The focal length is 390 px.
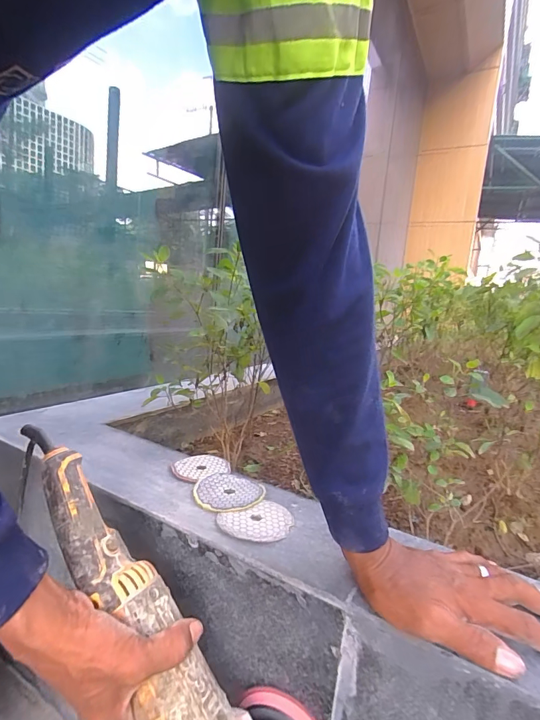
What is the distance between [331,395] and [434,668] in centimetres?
22.5

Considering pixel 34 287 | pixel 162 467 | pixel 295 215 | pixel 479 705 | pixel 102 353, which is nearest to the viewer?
pixel 295 215

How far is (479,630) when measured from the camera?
0.296 meters

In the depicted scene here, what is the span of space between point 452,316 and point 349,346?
1.130 meters

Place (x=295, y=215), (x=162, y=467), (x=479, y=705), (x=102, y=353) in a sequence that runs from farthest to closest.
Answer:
(x=102, y=353), (x=162, y=467), (x=479, y=705), (x=295, y=215)

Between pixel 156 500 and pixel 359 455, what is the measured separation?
0.279 meters

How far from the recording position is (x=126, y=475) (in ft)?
1.759

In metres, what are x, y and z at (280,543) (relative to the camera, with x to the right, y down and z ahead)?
(0.011, 0.193, 0.412)

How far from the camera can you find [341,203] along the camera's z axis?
0.251 m

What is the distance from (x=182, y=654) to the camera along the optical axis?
0.309 meters

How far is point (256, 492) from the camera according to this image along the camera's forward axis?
0.499m

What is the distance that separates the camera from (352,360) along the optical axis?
11.47 inches

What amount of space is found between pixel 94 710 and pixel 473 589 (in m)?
0.309

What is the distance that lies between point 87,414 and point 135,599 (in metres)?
0.555

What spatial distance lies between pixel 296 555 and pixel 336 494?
11.3 centimetres

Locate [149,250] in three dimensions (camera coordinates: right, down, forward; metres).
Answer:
(-0.482, -0.439, 1.569)

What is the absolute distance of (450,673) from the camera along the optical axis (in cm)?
29.6

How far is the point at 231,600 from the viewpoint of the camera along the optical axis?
15.73 inches

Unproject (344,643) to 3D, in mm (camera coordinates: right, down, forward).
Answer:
(65, 245, 339)

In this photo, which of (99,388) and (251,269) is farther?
(99,388)

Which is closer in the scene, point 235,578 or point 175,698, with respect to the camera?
point 175,698

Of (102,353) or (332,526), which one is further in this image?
(102,353)

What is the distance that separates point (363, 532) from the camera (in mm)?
326
